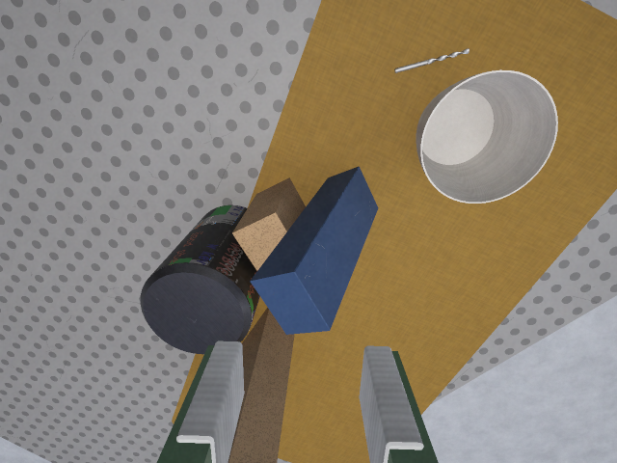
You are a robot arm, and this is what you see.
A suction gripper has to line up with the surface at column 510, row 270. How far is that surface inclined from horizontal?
~0 degrees
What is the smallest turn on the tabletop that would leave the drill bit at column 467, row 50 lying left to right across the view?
~14 degrees
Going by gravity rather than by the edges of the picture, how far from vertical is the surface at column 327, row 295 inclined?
~19 degrees
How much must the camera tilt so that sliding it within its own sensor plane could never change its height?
~25 degrees
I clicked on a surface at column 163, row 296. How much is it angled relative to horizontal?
~0 degrees
